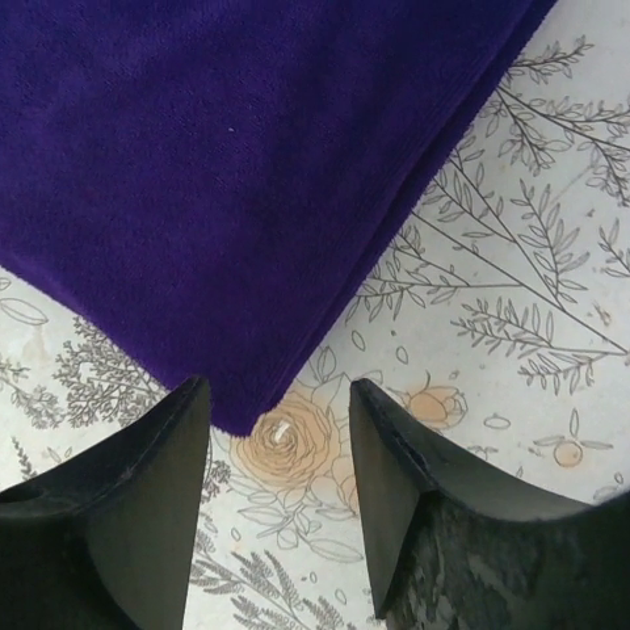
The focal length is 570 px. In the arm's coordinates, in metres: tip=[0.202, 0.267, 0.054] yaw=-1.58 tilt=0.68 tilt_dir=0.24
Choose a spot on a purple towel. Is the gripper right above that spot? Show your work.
Purple towel: at (176, 151)
Going straight down, the gripper lands at: (305, 341)
Error right in the picture ~ -0.044 m
Error up in the picture ~ 0.063 m
Picture right, in the arm's axes = (cos(yaw), sin(yaw)) = (cos(-1.58), sin(-1.58)) = (-0.009, -1.000)
Picture up, in the arm's axes = (-sin(yaw), cos(yaw)) = (1.000, -0.009)
Move = error right * picture right + error up * picture up = -0.044 * (-0.009, -1.000) + 0.063 * (1.000, -0.009) = (0.063, 0.043) m
New position = tip + move = (0.202, 0.267) + (0.063, 0.043) = (0.265, 0.310) m
Distance to move = sqrt(0.063**2 + 0.043**2) = 0.076 m
Lined up (within 0.02 m)? 0.076 >= 0.02, so no
